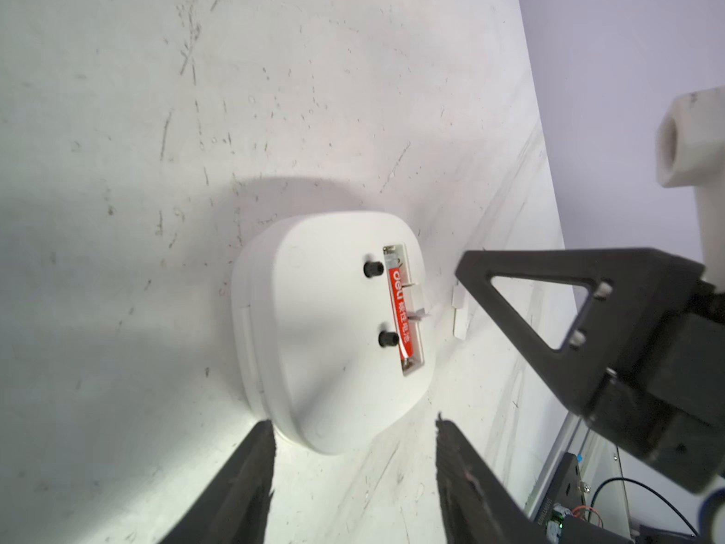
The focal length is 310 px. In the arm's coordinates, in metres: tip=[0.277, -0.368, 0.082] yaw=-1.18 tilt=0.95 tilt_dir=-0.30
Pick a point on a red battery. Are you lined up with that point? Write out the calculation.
Red battery: at (401, 316)
Where the gripper would land, going straight down: (316, 423)
Offset right in the image ≈ 0.047 m
Offset up in the image ≈ 0.037 m
Image right, in the arm's axes = (cos(yaw), sin(yaw)) = (cos(-1.18), sin(-1.18)) = (0.381, -0.925)
Image up, in the arm's axes = (-sin(yaw), cos(yaw)) = (0.925, 0.381)
Move = offset right * image right + offset up * image up = 0.047 * (0.381, -0.925) + 0.037 * (0.925, 0.381) = (0.052, -0.029) m
Goal = tip + move = (0.277, -0.368) + (0.052, -0.029) = (0.329, -0.397) m
Length of the move = sqrt(0.052^2 + (-0.029)^2) = 0.060 m
Lined up (within 0.02 m)? 0.060 >= 0.02, so no
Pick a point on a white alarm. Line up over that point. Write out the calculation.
White alarm: at (320, 325)
Where the gripper would land, going straight down: (316, 423)
Offset right in the image ≈ 0.000 m
Offset up in the image ≈ 0.032 m
Image right, in the arm's axes = (cos(yaw), sin(yaw)) = (cos(-1.18), sin(-1.18)) = (0.381, -0.925)
Image up, in the arm's axes = (-sin(yaw), cos(yaw)) = (0.925, 0.381)
Move = offset right * image right + offset up * image up = 0.000 * (0.381, -0.925) + 0.032 * (0.925, 0.381) = (0.030, 0.012) m
Goal = tip + move = (0.277, -0.368) + (0.030, 0.012) = (0.307, -0.356) m
Length of the move = sqrt(0.030^2 + 0.012^2) = 0.032 m
Lined up to begin with (within 0.02 m)? 0.032 >= 0.02, so no
